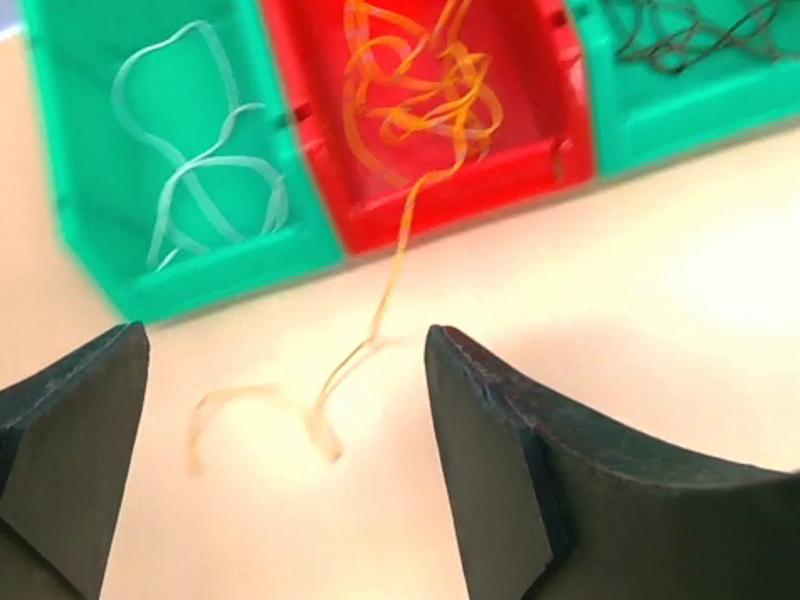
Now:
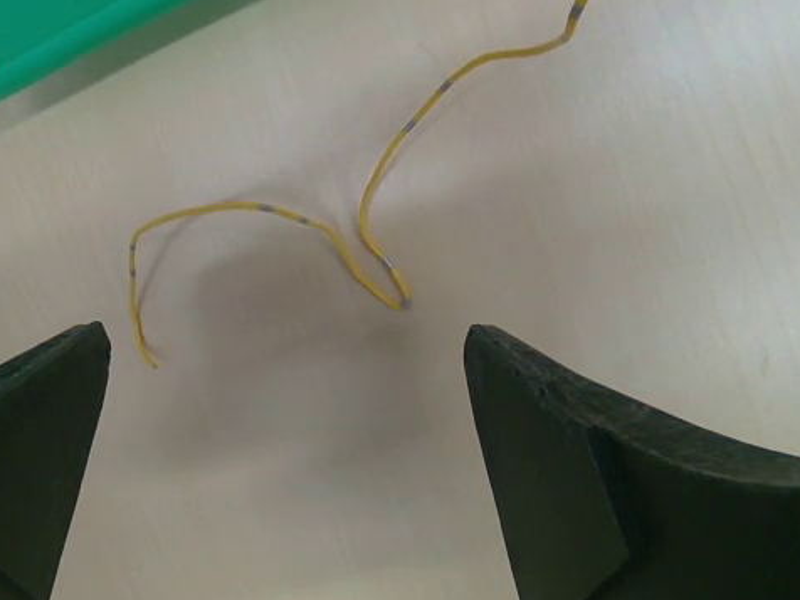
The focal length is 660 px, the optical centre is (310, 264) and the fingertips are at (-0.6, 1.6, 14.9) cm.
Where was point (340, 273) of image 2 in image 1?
[305, 436]
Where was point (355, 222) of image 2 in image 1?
[315, 409]
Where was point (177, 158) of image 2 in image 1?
[230, 363]
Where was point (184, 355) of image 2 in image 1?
[217, 472]
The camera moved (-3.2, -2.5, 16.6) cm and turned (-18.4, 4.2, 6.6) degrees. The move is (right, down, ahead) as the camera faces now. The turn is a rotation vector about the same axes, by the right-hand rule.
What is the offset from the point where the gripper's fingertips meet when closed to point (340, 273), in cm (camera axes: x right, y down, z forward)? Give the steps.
In image 1: (305, 436)
Lens distortion: small
Corrected for the turn = (305, 436) rotated by (18.4, -4.2, -6.6) degrees = (264, 223)
Disparity in x = 264 - 340 = -76 px
Pixels from centre = 264 - 310 = -46 px
Depth = (focal length * move right - pixels from centre * move ahead) / disparity = (660 * (-3.2) - (-46) * 16.6) / (-76) = (-2112 - (-763.6)) / (-76) = -1348.4 / (-76) = 17.7 cm
Right of the camera = (x - centre x) * depth / focal length = (340 - 310) * 17.7 / 660 = 0.8 cm
Down from the camera = (y - centre y) * depth / focal length = (273 - 264) * 17.7 / 660 = 0.2 cm
Offset = (right, down, depth) - fingertips = (0.8, 0.2, 17.7) - (-0.6, 1.6, 14.9) = (1.4, -1.4, 2.8) cm
Would closing now pinch that exact spot? no
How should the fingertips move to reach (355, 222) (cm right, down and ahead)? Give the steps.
In image 1: (315, 409)
Lens distortion: small
Corrected for the turn = (315, 409) rotated by (18.4, -4.2, -6.6) degrees = (271, 196)
Disparity in x = 271 - 355 = -84 px
Pixels from centre = 271 - 310 = -39 px
Depth = (focal length * move right - pixels from centre * move ahead) / disparity = (660 * (-3.2) - (-39) * 16.6) / (-84) = (-2112 - (-647.4)) / (-84) = -1464.6 / (-84) = 17.4 cm
Right of the camera = (x - centre x) * depth / focal length = (355 - 310) * 17.4 / 660 = 1.2 cm
Down from the camera = (y - centre y) * depth / focal length = (222 - 264) * 17.4 / 660 = -1.1 cm
Offset = (right, down, depth) - fingertips = (1.2, -1.1, 17.4) - (-0.6, 1.6, 14.9) = (1.8, -2.7, 2.5) cm
Would closing now pinch that exact spot? no
